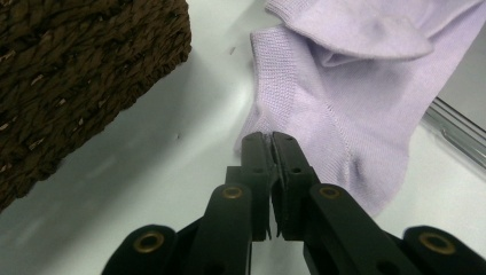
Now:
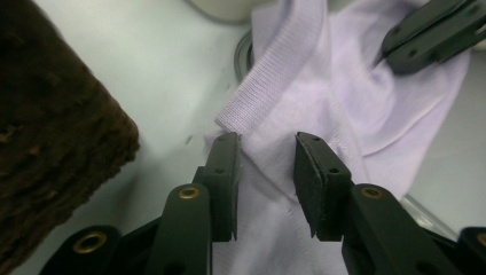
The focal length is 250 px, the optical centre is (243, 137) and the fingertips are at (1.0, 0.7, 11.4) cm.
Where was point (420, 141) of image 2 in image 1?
[459, 46]
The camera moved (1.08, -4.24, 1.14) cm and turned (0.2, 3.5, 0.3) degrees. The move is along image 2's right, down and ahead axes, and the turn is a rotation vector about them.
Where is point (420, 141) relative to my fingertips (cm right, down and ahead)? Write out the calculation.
In image 1: (459, 46)
Lens distortion: small
Without the rotation = (459, 46) rotated by (-0.2, -3.5, -0.3) degrees = (433, 50)
Shift in y = 50 - 141 = -91 px
Pixels from centre = 50 - 137 = -87 px
Depth = (focal length * move down - pixels from centre * move ahead) / shift = (250 * (-4.24) - (-87) * 1.14) / (-91) = (-1060 - (-99.18)) / (-91) = -960.82 / (-91) = 10.6 cm
Right of the camera = (x - centre x) * depth / focal length = (420 - 243) * 10.6 / 250 = 7.5 cm
Down from the camera = (y - centre y) * depth / focal length = (141 - 137) * 10.6 / 250 = 0.2 cm
From the fingertips = (right, down, depth) - fingertips = (7.5, 0.2, 10.6) - (1.0, 0.7, 11.4) = (6.5, -0.5, -0.8) cm
Between the fingers? no
